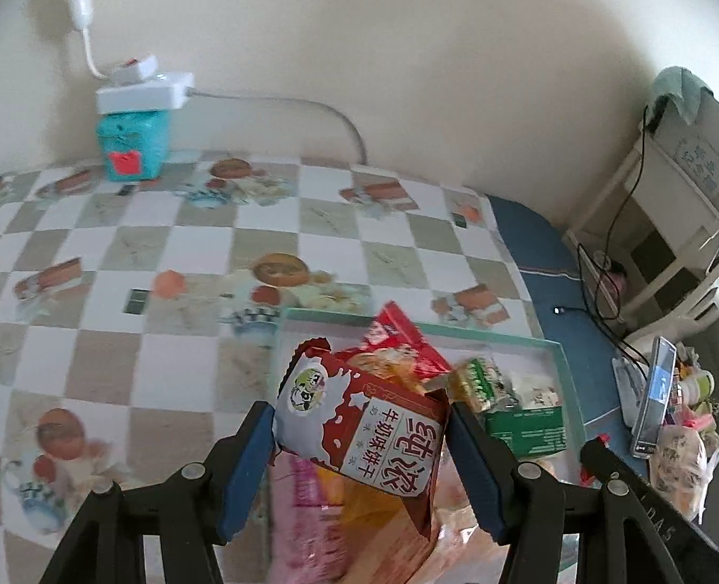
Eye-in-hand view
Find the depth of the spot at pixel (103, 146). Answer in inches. Approx. 10.2 inches
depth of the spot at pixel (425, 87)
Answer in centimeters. Approx. 36.1 centimeters
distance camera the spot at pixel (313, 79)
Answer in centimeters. Approx. 33.4 centimeters
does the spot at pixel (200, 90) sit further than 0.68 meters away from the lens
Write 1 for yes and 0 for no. 0
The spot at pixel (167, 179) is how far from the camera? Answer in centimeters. Approx. 32.9 centimeters
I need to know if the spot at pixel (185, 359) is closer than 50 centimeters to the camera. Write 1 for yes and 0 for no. 1
